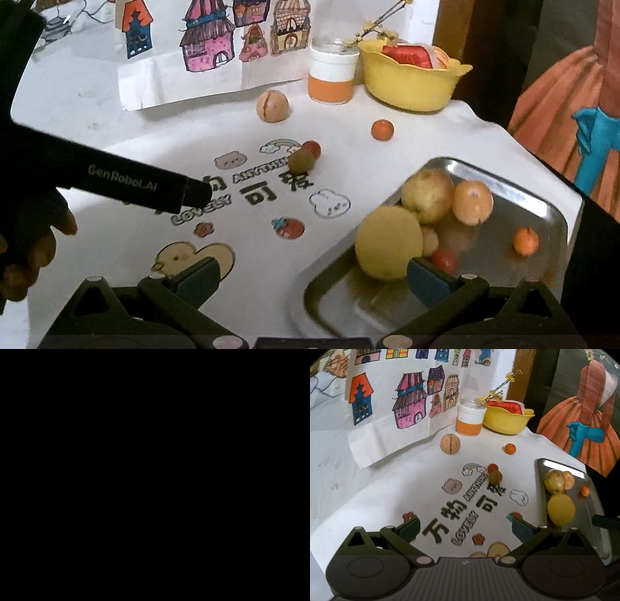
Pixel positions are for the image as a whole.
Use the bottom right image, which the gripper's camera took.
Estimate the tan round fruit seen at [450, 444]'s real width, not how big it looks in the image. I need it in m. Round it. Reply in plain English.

The breadth of the tan round fruit seen at [450, 444] is about 0.05 m.

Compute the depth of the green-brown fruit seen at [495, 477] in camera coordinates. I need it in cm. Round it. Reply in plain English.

Along the camera's viewing axis, the green-brown fruit seen at [495, 477] is 27 cm out.

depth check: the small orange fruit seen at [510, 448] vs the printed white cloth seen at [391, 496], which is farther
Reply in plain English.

Of the small orange fruit seen at [510, 448] and the printed white cloth seen at [391, 496], the one with the larger depth is the small orange fruit.

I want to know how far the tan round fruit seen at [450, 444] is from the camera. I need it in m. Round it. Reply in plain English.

The z-distance from the camera to the tan round fruit seen at [450, 444] is 0.32 m.

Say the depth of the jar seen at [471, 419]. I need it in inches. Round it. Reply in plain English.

From the lens, the jar seen at [471, 419] is about 15 in away.

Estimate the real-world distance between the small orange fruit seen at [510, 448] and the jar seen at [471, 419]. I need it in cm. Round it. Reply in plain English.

From the small orange fruit seen at [510, 448] to the jar seen at [471, 419] it is 14 cm.

